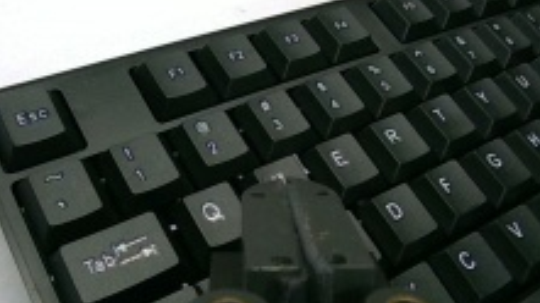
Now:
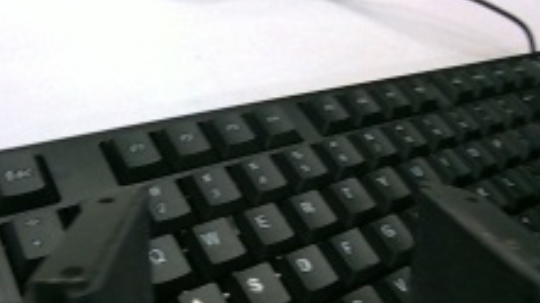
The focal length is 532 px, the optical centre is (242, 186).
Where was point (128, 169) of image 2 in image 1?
[167, 101]
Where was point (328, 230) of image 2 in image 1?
[420, 164]
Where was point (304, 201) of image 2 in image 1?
[387, 128]
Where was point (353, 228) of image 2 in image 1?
[449, 160]
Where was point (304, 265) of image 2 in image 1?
[395, 210]
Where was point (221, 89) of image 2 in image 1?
out of view
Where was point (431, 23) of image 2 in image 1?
out of view
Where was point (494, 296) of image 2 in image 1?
on the gripper
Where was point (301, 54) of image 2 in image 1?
out of view
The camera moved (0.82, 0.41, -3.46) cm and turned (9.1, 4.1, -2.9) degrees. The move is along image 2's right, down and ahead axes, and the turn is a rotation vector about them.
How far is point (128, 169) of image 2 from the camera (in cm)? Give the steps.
In image 1: (167, 101)
Lens distortion: small
With the camera's turn undone = (167, 101) rotated by (-9.1, -4.1, 2.9) degrees = (131, 181)
Disparity in y = 181 - 169 = 12 px
Pixels from centre = 181 - 186 = -5 px
Depth = (focal length · move down - pixels from centre · move ahead) / disparity = (532 · 0.41 - (-5) · (-3.46)) / 12 = (218.12 - 17.3) / 12 = 200.82 / 12 = 16.7 cm
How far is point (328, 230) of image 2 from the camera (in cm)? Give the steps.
In image 1: (420, 164)
Lens distortion: small
With the camera's turn undone = (420, 164) rotated by (-9.1, -4.1, 2.9) degrees = (378, 256)
Disparity in x = 378 - 328 = 50 px
Pixels from centre = 378 - 242 = 136 px
Depth = (focal length · move right - pixels from centre · move ahead) / disparity = (532 · 0.82 - 136 · (-3.46)) / 50 = (436.24 - (-470.56)) / 50 = 906.8 / 50 = 18.1 cm
